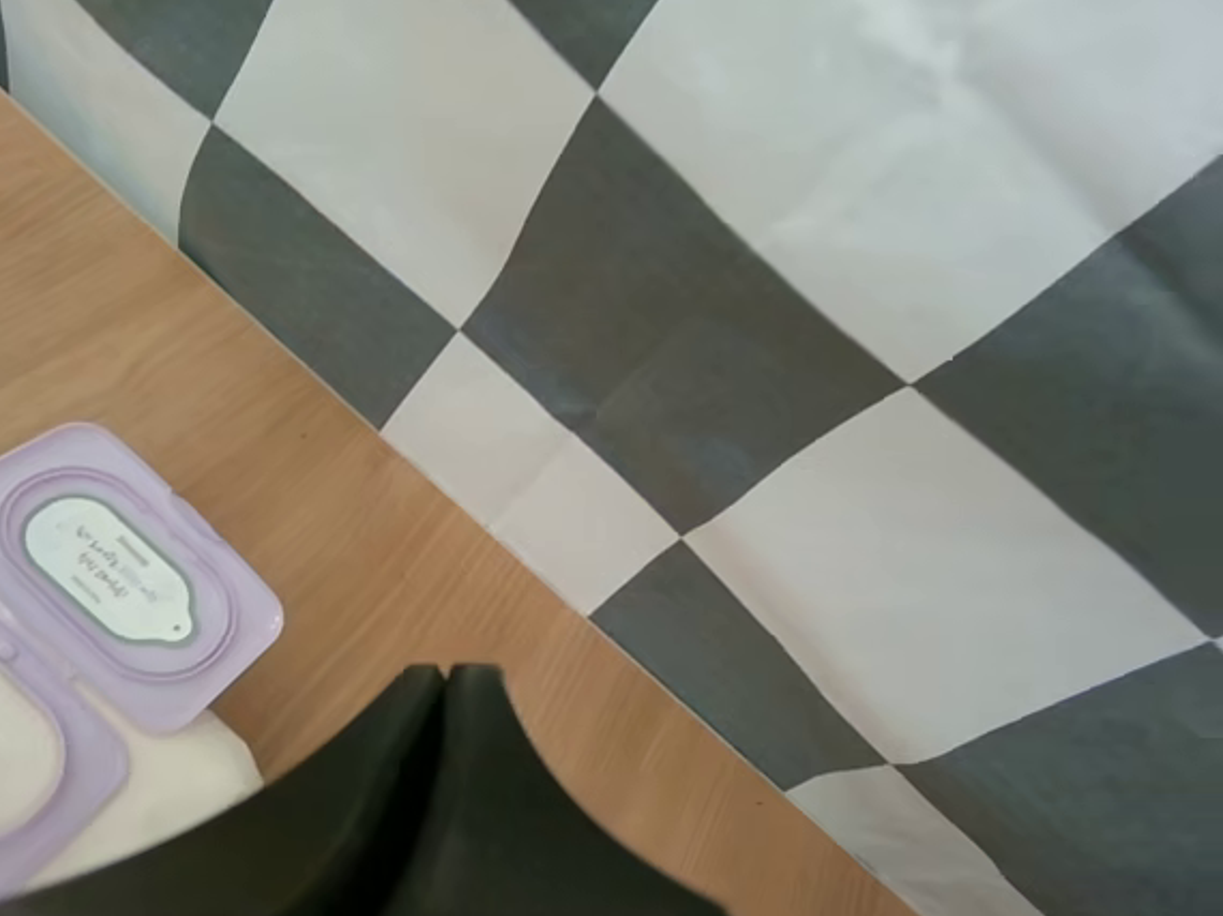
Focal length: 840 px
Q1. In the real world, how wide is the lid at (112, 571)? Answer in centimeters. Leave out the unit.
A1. 6.6

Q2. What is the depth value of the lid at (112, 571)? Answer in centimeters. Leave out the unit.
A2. 28.6

